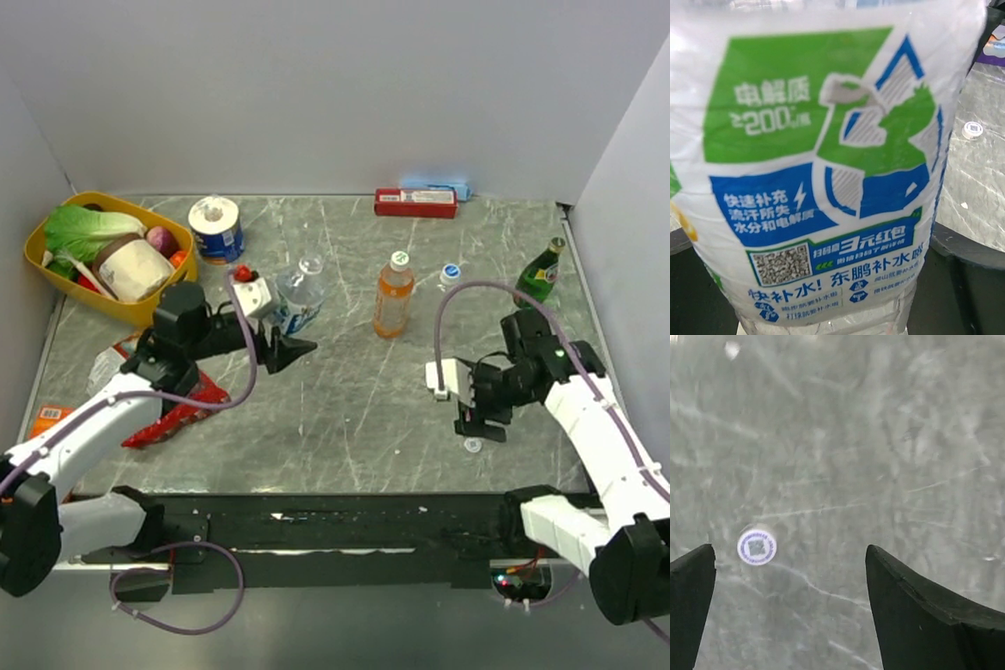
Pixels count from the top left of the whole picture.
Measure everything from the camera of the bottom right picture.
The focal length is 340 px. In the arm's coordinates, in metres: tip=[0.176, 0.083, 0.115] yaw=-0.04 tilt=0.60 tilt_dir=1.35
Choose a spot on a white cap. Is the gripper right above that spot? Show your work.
White cap: at (758, 545)
Where the gripper would land: (777, 495)
Offset right in the image ≈ -0.015 m
Offset up in the image ≈ -0.035 m
Image right, in the arm's axes = (cos(yaw), sin(yaw)) = (cos(-0.04), sin(-0.04)) = (0.999, -0.040)
Image up, in the arm's axes = (-sin(yaw), cos(yaw)) = (0.040, 0.999)
Move = offset right × image right + offset up × image up = -0.015 × (0.999, -0.040) + (-0.035) × (0.040, 0.999) = (-0.016, -0.034) m
Target = tip + move = (0.176, 0.083) + (-0.016, -0.034) = (0.160, 0.049) m
Length of the move = √((-0.016)² + (-0.034)²) = 0.038 m
Lined up (within 0.02 m)? 0.038 ≥ 0.02, so no
